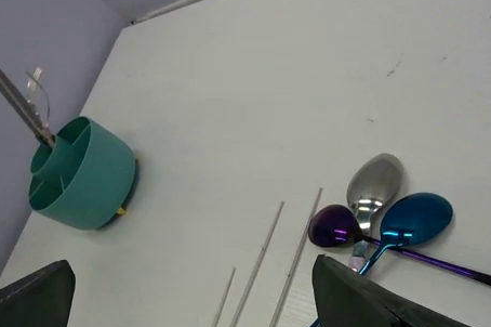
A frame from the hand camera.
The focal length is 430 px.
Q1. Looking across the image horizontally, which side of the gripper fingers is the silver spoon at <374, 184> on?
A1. Right

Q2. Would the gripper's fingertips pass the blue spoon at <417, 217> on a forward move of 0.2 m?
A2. Yes

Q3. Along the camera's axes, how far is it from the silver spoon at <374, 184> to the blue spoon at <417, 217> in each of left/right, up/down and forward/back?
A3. 0.018 m right / 0.026 m down / 0.035 m back

